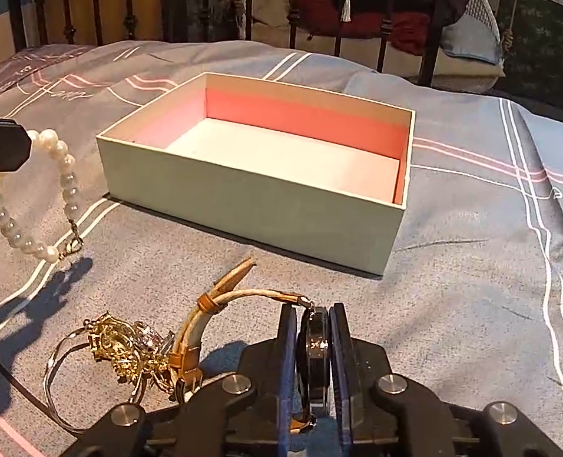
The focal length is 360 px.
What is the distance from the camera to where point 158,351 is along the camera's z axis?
152 millimetres

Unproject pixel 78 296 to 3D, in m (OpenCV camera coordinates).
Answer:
(-0.111, 0.037, 0.173)

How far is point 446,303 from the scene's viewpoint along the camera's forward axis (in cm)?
17.8

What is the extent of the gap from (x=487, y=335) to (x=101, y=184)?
27.4cm

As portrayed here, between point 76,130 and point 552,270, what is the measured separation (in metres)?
0.421

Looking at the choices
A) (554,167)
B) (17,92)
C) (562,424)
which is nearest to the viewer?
(562,424)

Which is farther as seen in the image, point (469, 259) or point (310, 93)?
point (310, 93)

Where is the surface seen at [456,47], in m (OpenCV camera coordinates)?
(0.666, -0.706, 1.162)

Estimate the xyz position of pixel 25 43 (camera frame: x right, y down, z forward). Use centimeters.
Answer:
(-86.4, -59.8, 85.8)

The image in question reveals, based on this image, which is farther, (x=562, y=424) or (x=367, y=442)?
(x=562, y=424)

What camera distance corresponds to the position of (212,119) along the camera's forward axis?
0.344m

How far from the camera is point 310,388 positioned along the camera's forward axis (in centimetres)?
9.7

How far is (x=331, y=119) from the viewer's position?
0.304m

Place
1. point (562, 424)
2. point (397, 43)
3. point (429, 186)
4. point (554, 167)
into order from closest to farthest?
point (562, 424) → point (429, 186) → point (554, 167) → point (397, 43)

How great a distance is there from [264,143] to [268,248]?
5.18 inches

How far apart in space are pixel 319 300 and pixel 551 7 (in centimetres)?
251.3

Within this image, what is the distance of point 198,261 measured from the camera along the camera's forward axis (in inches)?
7.88

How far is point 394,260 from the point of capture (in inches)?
8.09

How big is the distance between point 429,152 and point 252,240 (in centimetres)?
19.2

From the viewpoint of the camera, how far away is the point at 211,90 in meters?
0.326

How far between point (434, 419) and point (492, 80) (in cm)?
151.5

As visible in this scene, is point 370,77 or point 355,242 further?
point 370,77

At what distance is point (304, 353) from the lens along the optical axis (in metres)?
0.102
